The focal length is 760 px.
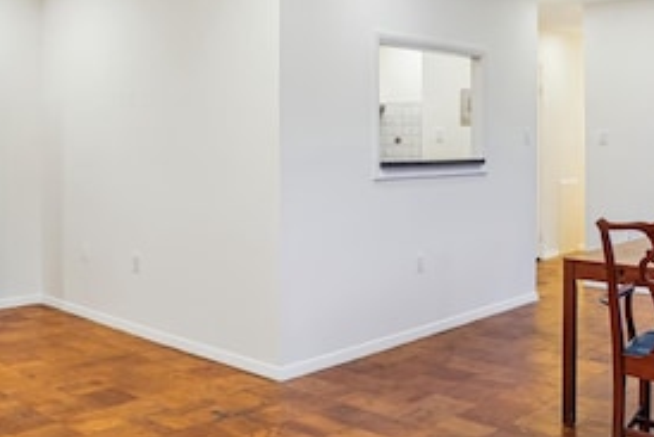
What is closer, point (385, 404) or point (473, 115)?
point (385, 404)

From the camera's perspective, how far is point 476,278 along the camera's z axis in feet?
18.5

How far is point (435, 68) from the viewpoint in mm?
6874

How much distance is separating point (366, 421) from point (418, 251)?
1685mm

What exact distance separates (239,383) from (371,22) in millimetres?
2233

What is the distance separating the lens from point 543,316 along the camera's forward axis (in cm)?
580

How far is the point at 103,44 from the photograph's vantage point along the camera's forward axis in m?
5.10

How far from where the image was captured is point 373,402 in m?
3.83

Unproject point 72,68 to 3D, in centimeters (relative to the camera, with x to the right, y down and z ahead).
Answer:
(-188, -111, 538)

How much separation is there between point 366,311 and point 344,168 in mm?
883

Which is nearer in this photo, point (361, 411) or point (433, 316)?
point (361, 411)

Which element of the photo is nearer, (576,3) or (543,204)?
(576,3)

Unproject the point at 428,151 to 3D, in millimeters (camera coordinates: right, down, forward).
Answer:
(863, -598, 6862)

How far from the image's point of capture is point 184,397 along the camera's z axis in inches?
149

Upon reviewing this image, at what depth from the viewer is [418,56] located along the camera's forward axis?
6.86 meters

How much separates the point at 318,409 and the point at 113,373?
1.21m

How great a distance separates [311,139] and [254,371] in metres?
1.31

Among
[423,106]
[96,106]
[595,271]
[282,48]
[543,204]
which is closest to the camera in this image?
[595,271]

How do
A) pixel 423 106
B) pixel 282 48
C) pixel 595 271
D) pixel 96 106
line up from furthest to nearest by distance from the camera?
pixel 423 106, pixel 96 106, pixel 282 48, pixel 595 271

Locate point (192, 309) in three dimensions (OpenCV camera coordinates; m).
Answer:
(-0.83, 0.55, 4.58)

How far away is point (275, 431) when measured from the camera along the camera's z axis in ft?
11.1

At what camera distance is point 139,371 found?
4.18 metres

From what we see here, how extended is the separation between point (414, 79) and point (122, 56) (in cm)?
293
